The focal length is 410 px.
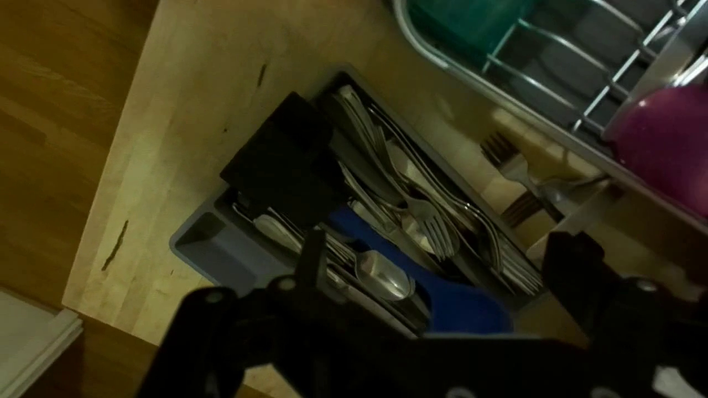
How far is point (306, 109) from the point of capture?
328 mm

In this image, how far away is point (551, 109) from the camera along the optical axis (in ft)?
1.116

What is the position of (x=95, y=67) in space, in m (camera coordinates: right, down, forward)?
(-0.824, -0.422, 1.280)

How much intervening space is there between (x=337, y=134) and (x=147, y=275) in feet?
0.968

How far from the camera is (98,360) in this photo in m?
1.888

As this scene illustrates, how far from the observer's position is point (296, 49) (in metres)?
0.364

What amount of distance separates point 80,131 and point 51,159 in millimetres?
174

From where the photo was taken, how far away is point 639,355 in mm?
82

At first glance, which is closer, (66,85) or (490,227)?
(490,227)

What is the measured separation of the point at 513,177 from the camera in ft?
1.294

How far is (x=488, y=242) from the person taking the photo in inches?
15.67

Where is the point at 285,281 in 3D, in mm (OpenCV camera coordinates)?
(-20, 23, 116)

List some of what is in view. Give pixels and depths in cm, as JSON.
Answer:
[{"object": "green cup", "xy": [470, 28], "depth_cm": 24.5}, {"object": "cutlery tray", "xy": [232, 251], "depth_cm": 45.2}]

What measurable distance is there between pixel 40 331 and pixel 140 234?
166.3 cm

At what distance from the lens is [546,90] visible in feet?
1.101

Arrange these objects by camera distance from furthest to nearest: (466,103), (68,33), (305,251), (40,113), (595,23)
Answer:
(40,113) → (68,33) → (466,103) → (595,23) → (305,251)

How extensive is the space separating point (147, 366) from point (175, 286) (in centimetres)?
172.2

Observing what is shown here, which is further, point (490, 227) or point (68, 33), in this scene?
point (68, 33)
